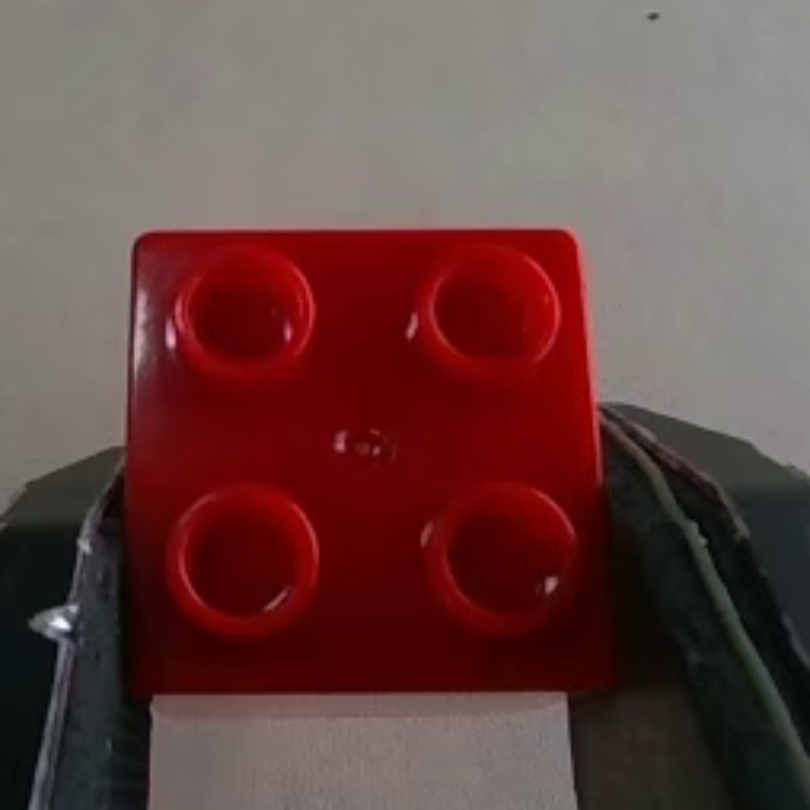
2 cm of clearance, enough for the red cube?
No.
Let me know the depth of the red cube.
Approximately 8.2 cm.
